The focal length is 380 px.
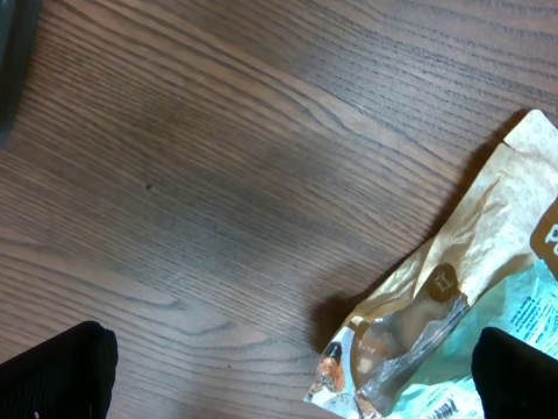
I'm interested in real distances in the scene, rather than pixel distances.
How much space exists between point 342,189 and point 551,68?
13.9cm

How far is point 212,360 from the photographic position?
270mm

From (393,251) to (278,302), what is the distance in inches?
3.29

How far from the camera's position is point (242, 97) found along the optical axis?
220 mm

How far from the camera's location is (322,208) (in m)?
0.237

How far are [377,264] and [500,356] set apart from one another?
0.165 meters

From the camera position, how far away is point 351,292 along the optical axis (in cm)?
25.3

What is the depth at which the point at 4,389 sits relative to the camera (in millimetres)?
64

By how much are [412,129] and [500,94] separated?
5.5cm

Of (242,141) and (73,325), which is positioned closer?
(242,141)

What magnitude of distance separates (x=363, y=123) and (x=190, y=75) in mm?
104

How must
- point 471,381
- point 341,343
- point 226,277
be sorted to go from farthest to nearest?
point 226,277, point 341,343, point 471,381

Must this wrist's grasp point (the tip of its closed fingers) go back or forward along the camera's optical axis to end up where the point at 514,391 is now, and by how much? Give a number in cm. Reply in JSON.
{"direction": "back", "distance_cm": 1.8}

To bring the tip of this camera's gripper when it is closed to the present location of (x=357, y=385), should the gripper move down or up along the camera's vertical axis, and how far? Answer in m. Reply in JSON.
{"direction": "down", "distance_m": 0.073}

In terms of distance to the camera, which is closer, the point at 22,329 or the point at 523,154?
the point at 523,154

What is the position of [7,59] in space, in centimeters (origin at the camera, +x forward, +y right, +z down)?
(20.2, -14.3, -7.9)

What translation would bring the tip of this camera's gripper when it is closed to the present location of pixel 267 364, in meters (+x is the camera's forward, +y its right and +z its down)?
(0.175, -0.010, 0.077)

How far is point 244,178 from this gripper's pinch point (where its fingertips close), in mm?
149

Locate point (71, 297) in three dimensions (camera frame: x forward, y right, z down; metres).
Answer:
(0.259, -0.141, 0.060)

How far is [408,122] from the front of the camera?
222 millimetres

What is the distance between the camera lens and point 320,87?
8.56 inches

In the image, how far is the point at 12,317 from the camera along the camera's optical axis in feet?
0.868

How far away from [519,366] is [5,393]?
96 mm

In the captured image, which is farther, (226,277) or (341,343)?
(226,277)

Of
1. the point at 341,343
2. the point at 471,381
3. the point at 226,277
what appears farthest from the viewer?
the point at 226,277

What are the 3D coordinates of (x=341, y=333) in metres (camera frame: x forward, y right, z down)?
(0.231, 0.039, 0.076)

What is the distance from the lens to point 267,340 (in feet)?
0.869
